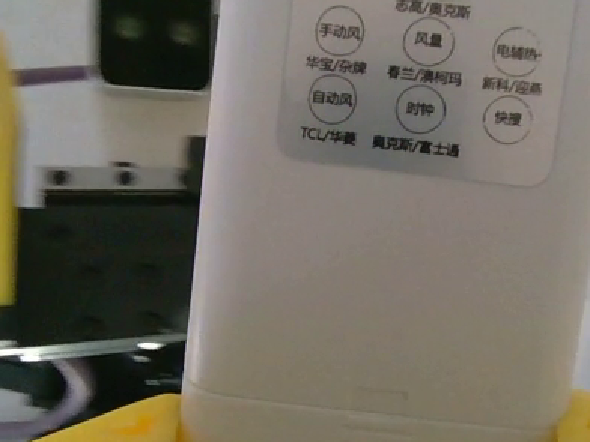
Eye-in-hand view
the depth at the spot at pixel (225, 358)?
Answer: 0.08 m
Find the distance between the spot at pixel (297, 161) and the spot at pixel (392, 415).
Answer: 0.04 m
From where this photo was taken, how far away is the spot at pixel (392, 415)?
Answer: 0.08 m
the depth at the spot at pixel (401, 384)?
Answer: 0.08 m
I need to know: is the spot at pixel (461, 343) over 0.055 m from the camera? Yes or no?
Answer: yes
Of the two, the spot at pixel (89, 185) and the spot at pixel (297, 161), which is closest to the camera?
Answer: the spot at pixel (297, 161)
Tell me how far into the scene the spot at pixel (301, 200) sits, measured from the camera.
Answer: 0.08 m
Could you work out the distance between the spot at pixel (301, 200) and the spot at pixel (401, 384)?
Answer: 0.03 m
